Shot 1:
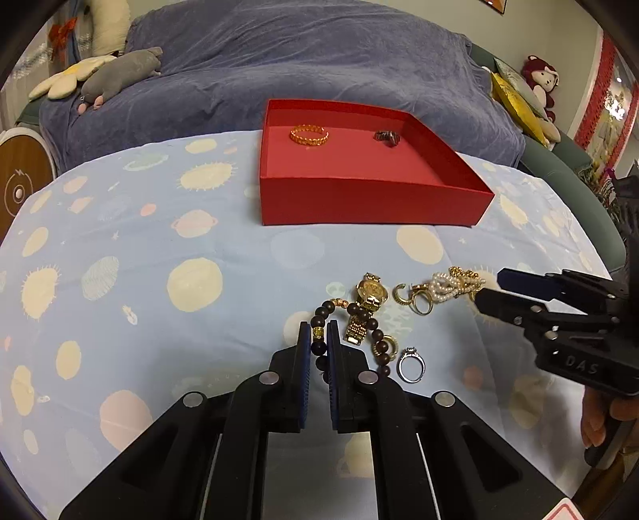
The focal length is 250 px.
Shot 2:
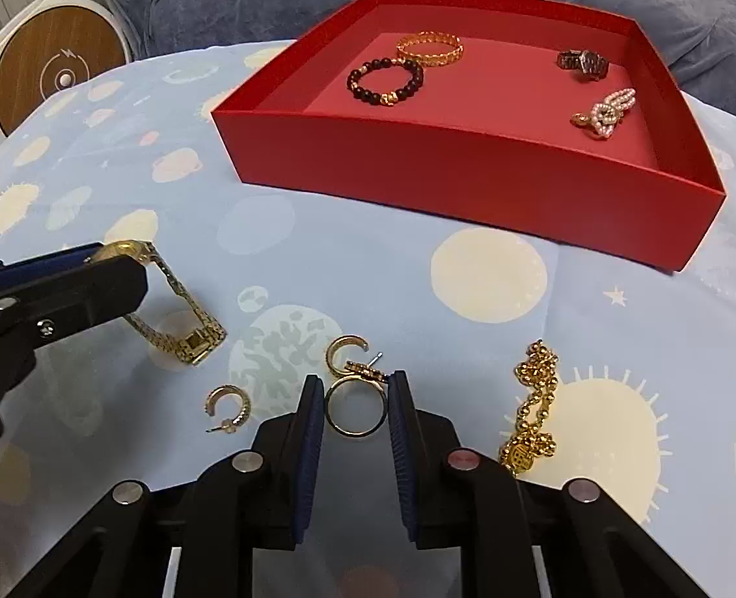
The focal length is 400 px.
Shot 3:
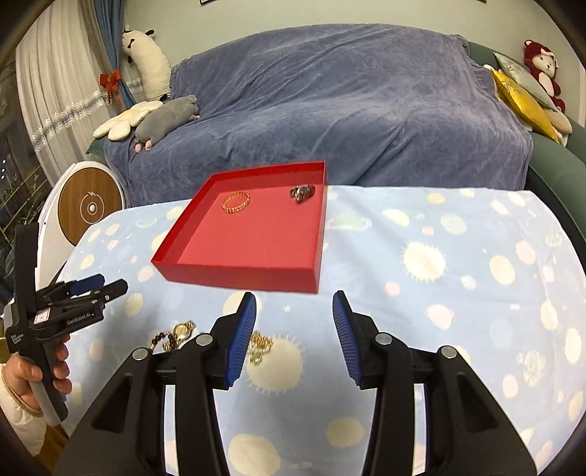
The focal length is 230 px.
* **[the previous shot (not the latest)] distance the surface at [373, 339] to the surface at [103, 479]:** 5 inches
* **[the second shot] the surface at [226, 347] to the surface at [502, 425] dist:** 4 inches
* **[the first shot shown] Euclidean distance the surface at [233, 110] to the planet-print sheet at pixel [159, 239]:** 26 inches
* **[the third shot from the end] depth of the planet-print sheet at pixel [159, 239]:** 7 inches
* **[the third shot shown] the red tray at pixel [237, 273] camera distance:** 10 inches
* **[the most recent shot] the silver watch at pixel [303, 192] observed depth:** 15 inches
